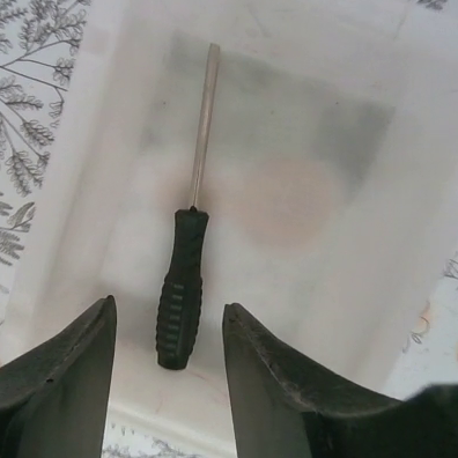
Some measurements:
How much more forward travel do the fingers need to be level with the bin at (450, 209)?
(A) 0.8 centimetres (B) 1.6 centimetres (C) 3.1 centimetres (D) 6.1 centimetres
D
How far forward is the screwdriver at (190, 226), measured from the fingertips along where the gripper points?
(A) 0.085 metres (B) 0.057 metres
B
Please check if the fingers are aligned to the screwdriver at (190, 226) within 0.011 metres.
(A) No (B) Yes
A
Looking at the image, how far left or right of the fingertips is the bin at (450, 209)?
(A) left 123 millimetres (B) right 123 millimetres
B
